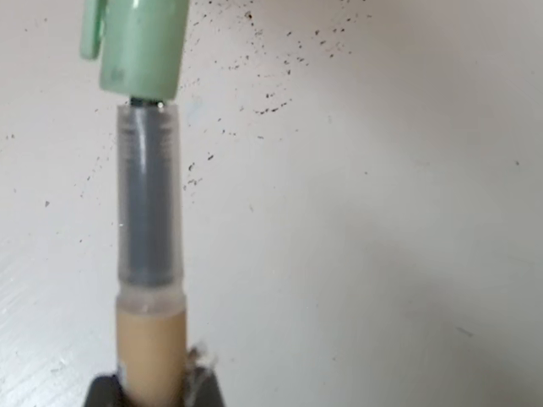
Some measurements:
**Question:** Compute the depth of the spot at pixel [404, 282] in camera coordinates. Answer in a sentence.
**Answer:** The spot at pixel [404, 282] has a depth from the camera of 23.2 cm.

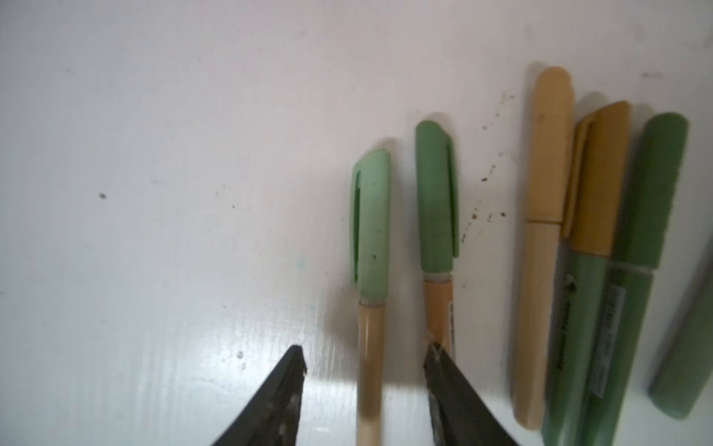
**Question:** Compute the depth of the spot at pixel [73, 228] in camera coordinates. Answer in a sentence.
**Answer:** The spot at pixel [73, 228] has a depth from the camera of 11.6 cm.

